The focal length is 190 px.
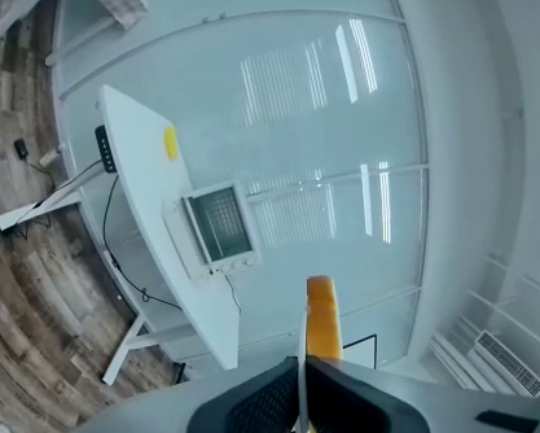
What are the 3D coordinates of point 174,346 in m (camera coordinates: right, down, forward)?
(-0.780, 0.964, 1.239)

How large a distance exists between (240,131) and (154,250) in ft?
2.60

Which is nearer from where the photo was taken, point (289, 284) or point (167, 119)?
point (167, 119)

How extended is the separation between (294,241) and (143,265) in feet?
3.33

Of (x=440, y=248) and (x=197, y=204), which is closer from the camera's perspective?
(x=197, y=204)

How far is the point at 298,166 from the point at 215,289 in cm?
81.6

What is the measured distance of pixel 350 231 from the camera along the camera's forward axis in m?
1.24

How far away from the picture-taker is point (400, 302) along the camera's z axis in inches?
54.99

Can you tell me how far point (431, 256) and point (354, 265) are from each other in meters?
0.75

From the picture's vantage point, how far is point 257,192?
3.777ft

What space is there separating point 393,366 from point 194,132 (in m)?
2.92

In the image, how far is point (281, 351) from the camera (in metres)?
1.40

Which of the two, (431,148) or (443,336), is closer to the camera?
(431,148)

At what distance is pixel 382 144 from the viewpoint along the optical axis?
112.6 centimetres

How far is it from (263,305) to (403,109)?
1.65 m

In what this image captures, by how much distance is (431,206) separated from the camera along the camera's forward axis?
1203mm

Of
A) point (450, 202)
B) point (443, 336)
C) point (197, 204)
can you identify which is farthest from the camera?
point (443, 336)

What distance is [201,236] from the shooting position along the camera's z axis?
904 mm

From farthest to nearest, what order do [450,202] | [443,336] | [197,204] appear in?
[443,336]
[450,202]
[197,204]

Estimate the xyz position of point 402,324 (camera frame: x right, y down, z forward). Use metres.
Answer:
(1.300, 1.023, 1.459)

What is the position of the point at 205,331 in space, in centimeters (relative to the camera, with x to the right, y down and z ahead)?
(-25.7, 42.0, 64.4)

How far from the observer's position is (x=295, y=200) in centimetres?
117.5

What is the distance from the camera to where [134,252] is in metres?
1.15
